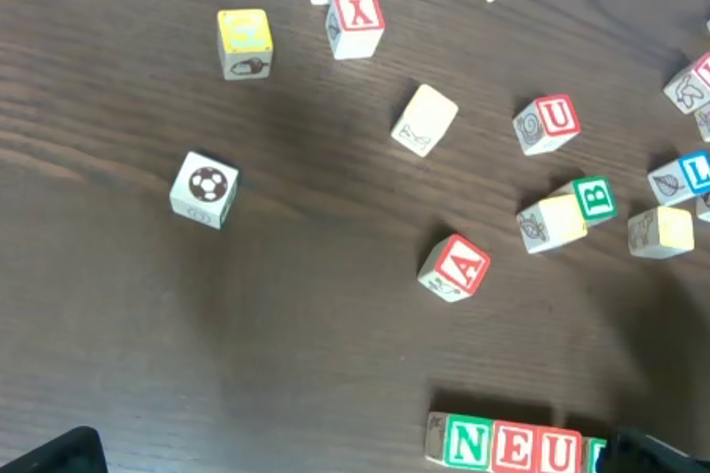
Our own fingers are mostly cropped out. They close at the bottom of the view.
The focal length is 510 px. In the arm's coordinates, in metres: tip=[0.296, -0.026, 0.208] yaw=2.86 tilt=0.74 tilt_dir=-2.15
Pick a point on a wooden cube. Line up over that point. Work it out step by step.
Wooden cube: at (548, 124)
Spot straight below the gripper: (251, 420)
Error right in the image ≈ 0.192 m
Error up in the image ≈ 0.200 m
Image right, in the arm's axes = (cos(yaw), sin(yaw)) = (cos(2.86), sin(2.86)) = (-0.961, 0.278)
Image up, in the arm's axes = (-sin(yaw), cos(yaw)) = (-0.278, -0.961)
Move = error right × image right + error up × image up = 0.192 × (-0.961, 0.278) + 0.200 × (-0.278, -0.961) = (-0.240, -0.139) m
New position = tip + move = (0.296, -0.026) + (-0.240, -0.139) = (0.056, -0.165) m
Length of the move = √((-0.240)² + (-0.139)²) = 0.277 m
Lined up to begin with (within 0.02 m)? 0.277 ≥ 0.02, so no
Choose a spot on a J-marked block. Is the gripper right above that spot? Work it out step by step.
J-marked block: at (660, 228)
Spot straight below the gripper: (251, 420)
Error right in the image ≈ 0.277 m
Error up in the image ≈ 0.132 m
Image right, in the arm's axes = (cos(yaw), sin(yaw)) = (cos(2.86), sin(2.86)) = (-0.961, 0.278)
Image up, in the arm's axes = (-sin(yaw), cos(yaw)) = (-0.278, -0.961)
Move = error right × image right + error up × image up = 0.277 × (-0.961, 0.278) + 0.132 × (-0.278, -0.961) = (-0.303, -0.050) m
New position = tip + move = (0.296, -0.026) + (-0.303, -0.050) = (-0.007, -0.076) m
Length of the move = √((-0.303)² + (-0.050)²) = 0.307 m
Lined up (within 0.02 m)? 0.307 ≥ 0.02, so no
